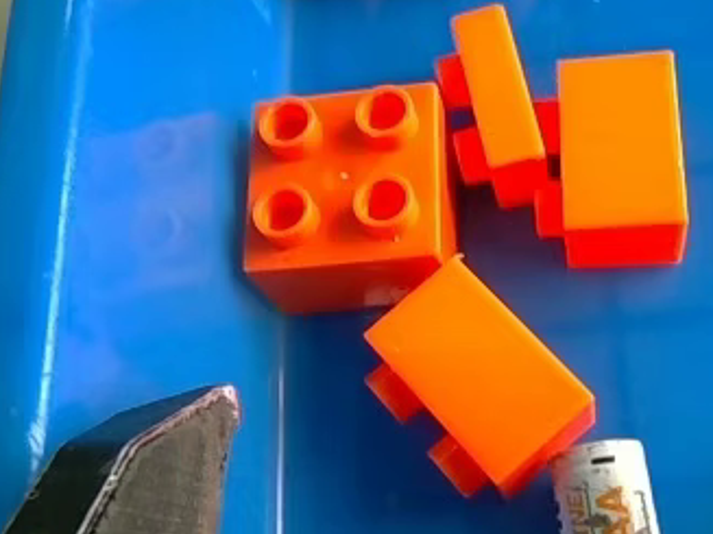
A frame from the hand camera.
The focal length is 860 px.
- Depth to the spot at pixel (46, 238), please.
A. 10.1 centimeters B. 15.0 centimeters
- A.
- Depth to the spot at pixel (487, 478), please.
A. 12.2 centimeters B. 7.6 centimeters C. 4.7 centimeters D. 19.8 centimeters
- A.
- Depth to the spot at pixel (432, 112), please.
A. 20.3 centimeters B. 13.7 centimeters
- B.
